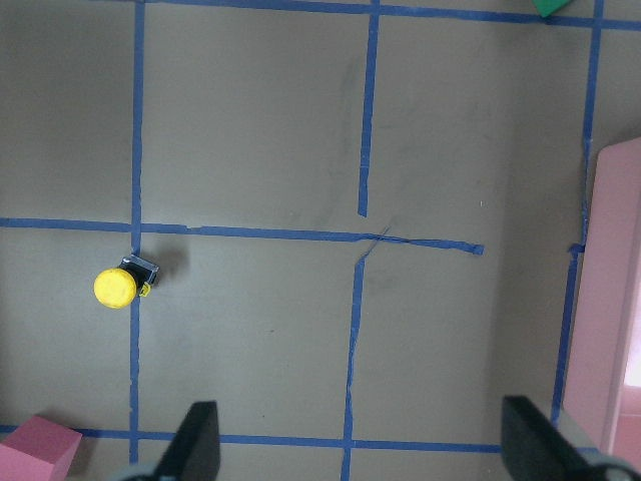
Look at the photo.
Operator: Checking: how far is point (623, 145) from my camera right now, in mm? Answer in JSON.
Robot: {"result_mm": 453}
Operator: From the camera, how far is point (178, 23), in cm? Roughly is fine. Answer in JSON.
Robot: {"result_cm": 48}
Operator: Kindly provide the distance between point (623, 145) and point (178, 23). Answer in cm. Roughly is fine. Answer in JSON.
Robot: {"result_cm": 46}
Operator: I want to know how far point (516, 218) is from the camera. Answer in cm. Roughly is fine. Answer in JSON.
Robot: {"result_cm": 51}
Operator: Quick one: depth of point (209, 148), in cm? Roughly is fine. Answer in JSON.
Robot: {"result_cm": 49}
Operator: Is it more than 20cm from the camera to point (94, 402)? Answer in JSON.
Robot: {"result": true}
